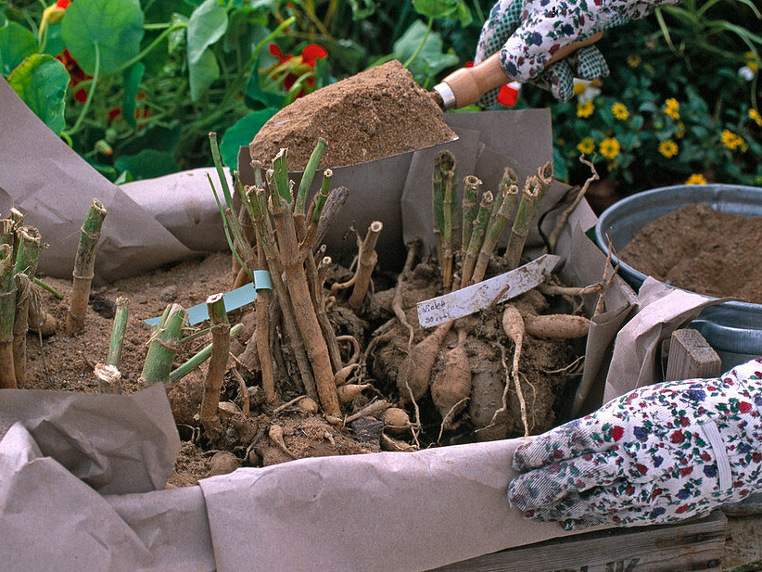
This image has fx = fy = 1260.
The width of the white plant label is 2.0 cm.
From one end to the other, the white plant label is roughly 11.9 cm.
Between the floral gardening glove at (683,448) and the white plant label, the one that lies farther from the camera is the white plant label.
